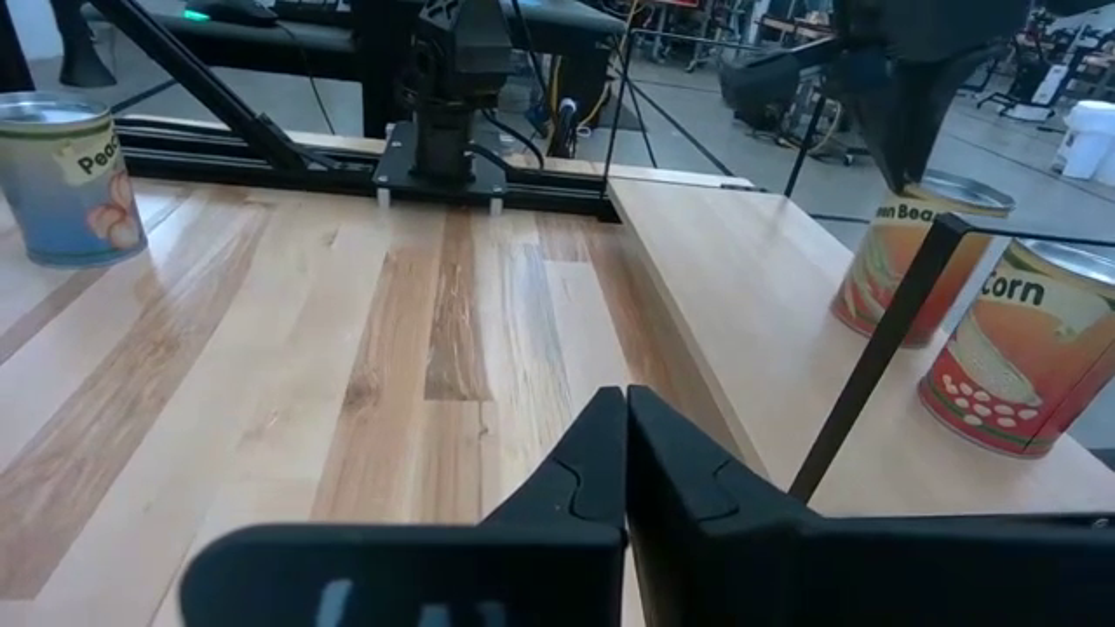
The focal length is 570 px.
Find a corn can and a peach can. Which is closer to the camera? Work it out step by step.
Corn can: pixel (1028, 350), depth ≈ 26.7 cm
Peach can: pixel (70, 175), depth ≈ 35.1 cm
Compare the depths: 26.7 < 35.1
Closer: corn can
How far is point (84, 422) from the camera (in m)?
0.278
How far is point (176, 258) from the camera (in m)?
0.411
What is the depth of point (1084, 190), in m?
3.982
